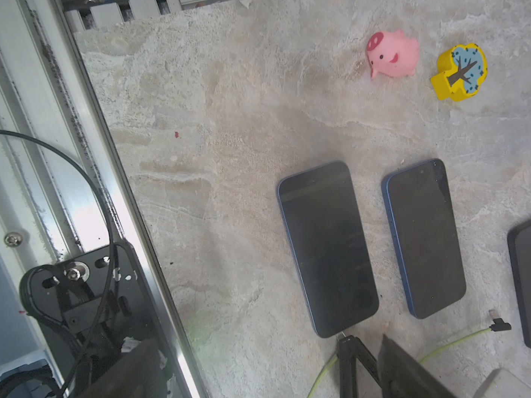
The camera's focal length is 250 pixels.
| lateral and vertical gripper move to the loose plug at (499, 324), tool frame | right 25.1 cm / down 14.5 cm |
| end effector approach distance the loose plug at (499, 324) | 12.6 cm |
